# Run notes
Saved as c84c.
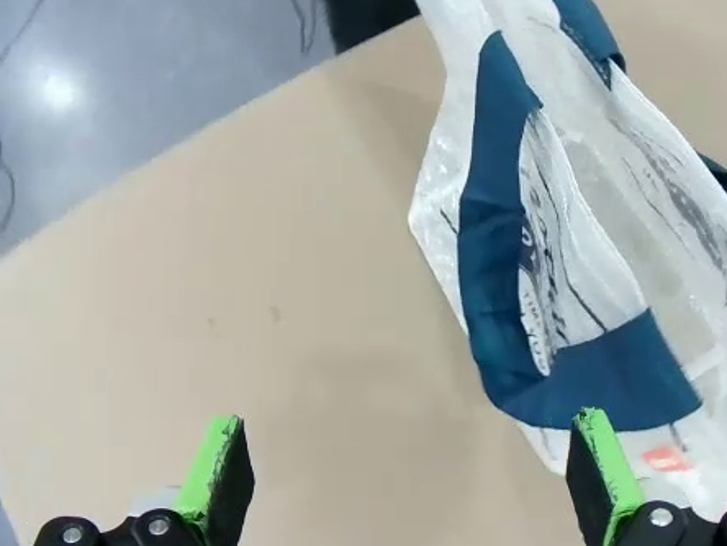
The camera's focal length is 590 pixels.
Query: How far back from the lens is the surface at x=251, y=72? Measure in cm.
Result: 139.1
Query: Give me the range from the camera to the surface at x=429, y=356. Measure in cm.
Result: 46.9
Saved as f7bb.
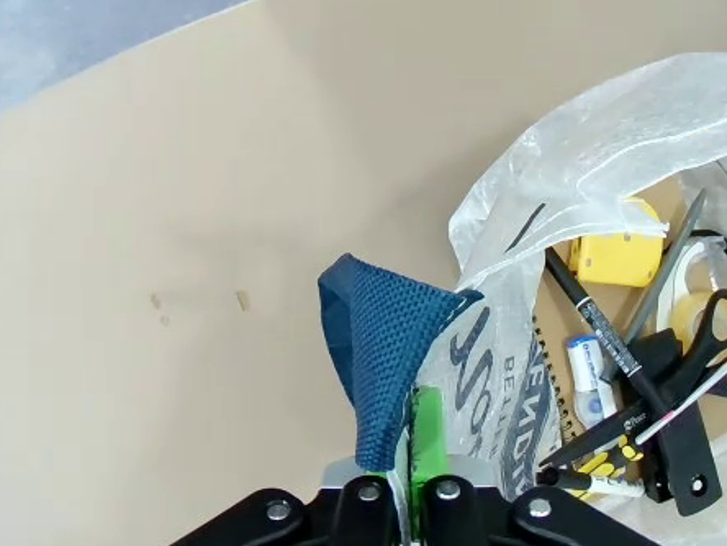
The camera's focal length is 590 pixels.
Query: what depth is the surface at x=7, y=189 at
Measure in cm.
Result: 37.5
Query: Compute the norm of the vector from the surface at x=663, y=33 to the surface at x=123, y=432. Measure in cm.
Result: 47.7
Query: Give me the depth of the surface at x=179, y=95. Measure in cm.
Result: 37.4
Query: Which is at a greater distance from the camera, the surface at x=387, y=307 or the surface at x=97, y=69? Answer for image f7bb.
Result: surface at x=97, y=69
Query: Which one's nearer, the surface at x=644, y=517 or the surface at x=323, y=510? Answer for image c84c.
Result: surface at x=644, y=517
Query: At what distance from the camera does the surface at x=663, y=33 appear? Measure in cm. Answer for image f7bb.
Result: 37.0
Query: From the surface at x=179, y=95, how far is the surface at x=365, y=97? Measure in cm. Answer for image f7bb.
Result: 12.6
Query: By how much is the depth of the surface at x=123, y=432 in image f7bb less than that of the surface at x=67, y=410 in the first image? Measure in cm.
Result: 14.8
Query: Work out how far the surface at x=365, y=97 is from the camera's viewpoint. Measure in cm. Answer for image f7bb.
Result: 37.3
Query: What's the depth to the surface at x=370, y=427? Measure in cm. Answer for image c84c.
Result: 46.9
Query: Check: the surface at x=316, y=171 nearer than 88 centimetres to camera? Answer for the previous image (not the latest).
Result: yep
